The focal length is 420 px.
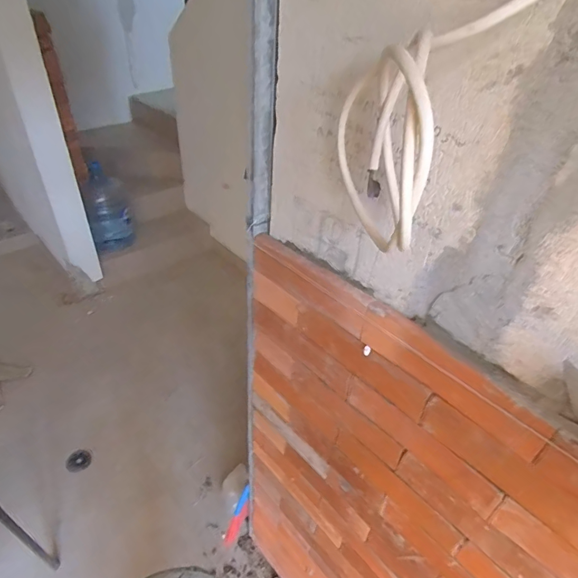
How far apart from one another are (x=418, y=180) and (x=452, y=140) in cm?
12.5

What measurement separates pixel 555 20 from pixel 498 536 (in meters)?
0.531

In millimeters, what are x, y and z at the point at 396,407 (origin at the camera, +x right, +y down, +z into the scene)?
(148, 169, 587)

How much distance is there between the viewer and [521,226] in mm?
402

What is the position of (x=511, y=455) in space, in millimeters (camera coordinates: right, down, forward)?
(237, 182, 456)

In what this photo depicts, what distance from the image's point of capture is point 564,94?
0.351 m

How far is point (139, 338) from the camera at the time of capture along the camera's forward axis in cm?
203.0

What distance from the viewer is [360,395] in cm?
63.3

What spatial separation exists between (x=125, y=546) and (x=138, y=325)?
103.5 centimetres

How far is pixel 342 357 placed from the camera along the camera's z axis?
635 mm

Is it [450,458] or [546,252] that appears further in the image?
[450,458]

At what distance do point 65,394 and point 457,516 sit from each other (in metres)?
1.779

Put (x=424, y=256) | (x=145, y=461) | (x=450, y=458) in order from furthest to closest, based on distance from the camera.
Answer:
(x=145, y=461) → (x=450, y=458) → (x=424, y=256)

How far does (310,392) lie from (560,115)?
0.516 meters

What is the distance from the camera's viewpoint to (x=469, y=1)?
1.262ft

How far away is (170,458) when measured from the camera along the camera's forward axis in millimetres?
1614

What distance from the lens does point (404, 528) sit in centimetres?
66.7

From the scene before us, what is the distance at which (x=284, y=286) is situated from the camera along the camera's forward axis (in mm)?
674

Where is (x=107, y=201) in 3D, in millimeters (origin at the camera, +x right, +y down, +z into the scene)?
(-1038, -483, 2399)

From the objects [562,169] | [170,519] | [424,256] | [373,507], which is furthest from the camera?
[170,519]

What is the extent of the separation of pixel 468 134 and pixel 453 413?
0.998 feet

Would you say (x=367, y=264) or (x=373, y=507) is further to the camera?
(x=373, y=507)

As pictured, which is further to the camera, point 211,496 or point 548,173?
point 211,496
